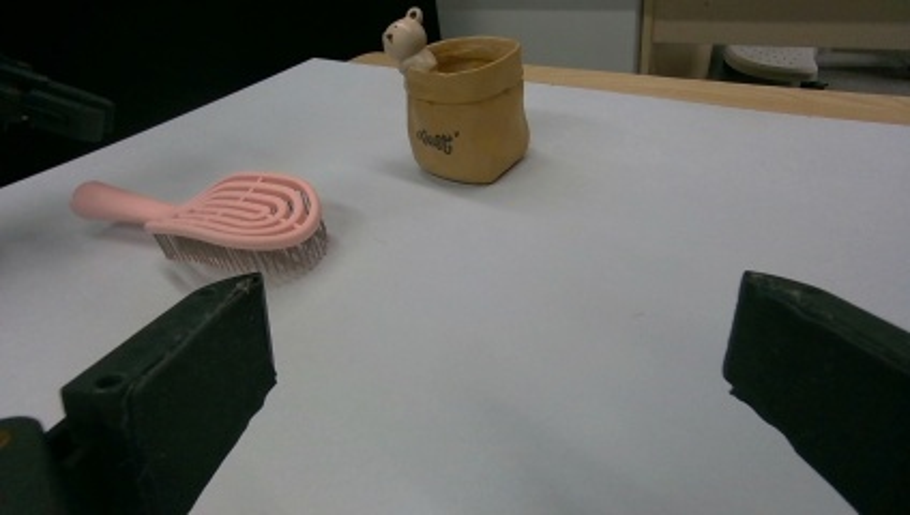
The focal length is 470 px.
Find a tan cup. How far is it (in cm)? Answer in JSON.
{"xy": [468, 134], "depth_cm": 29.1}
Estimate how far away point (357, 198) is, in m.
0.332
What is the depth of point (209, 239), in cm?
26.5
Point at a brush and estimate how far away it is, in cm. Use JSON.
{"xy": [247, 228], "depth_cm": 26.3}
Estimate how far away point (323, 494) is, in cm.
16.8
